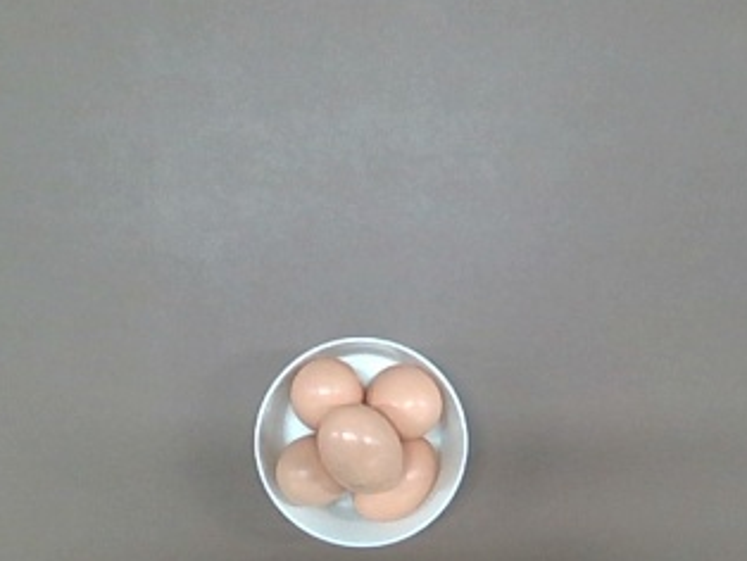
- What does the bowl at pixel <334, 524> measure across?
Options: 22.9 centimeters | 12.1 centimeters
- 12.1 centimeters
- From this vantage point, how far off is the top egg at pixel <327, 386>?
Options: 104.9 centimeters | 73.3 centimeters | 35.7 centimeters | 51.2 centimeters
- 51.2 centimeters
